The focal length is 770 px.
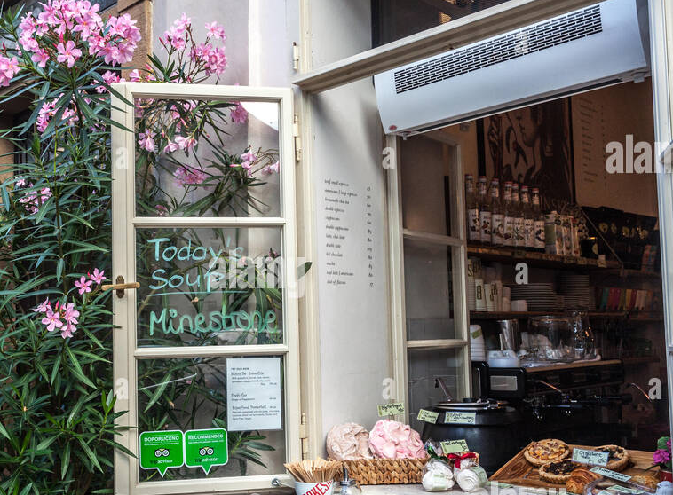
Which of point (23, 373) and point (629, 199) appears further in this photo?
point (629, 199)

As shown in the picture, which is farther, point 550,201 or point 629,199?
point 629,199

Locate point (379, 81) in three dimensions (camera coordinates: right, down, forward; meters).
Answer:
(0.17, -0.69, 3.33)

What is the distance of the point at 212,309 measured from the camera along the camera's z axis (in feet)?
9.97

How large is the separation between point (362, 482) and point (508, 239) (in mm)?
2229

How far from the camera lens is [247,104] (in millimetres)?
3257

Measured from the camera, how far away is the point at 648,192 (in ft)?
24.6

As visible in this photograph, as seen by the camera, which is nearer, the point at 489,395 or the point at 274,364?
the point at 274,364

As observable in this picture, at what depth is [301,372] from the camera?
10.1 feet

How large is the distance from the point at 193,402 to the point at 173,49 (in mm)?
1512

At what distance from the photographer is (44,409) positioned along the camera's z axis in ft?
9.44

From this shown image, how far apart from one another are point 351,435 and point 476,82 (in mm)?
1445

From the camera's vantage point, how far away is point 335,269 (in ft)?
10.7

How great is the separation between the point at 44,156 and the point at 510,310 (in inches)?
110

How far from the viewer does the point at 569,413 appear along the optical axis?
165 inches

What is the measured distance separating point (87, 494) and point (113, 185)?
1266 millimetres

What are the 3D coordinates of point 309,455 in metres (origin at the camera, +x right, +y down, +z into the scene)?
(-0.11, 0.83, 3.01)

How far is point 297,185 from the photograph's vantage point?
321 centimetres

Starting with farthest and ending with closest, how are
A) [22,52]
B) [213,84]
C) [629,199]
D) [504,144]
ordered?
1. [629,199]
2. [504,144]
3. [213,84]
4. [22,52]

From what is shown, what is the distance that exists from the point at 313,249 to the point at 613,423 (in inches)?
101

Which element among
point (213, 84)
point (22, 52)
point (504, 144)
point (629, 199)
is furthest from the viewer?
point (629, 199)

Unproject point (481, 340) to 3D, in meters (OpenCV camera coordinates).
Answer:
(0.78, 0.51, 4.26)

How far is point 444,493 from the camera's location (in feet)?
9.47
